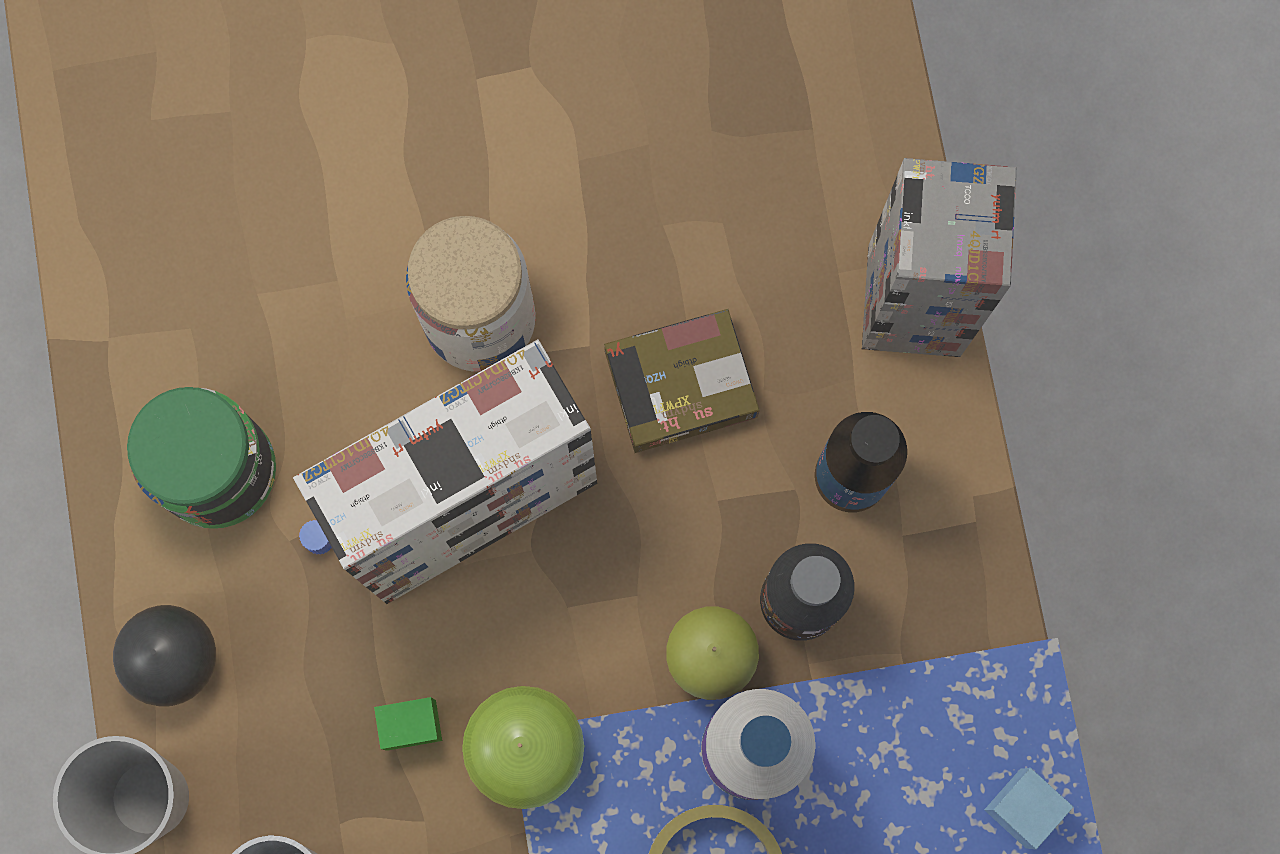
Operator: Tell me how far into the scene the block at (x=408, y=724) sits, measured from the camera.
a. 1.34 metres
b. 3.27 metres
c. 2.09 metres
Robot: a. 1.34 metres
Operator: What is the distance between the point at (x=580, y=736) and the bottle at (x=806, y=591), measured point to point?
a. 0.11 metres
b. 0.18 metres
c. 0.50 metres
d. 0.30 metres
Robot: b. 0.18 metres
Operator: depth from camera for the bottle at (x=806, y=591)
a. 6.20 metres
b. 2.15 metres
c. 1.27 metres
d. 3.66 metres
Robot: c. 1.27 metres
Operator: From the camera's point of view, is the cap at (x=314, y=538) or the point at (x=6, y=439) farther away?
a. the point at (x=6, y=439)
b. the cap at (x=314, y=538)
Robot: a. the point at (x=6, y=439)
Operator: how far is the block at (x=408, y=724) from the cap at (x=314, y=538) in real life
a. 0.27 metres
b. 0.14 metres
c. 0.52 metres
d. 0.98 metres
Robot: b. 0.14 metres
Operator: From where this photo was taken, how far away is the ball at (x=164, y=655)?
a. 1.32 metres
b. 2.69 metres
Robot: a. 1.32 metres
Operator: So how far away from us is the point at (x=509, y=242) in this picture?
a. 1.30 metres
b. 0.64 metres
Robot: a. 1.30 metres
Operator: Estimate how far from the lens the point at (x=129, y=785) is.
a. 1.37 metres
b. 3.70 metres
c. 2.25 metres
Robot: a. 1.37 metres
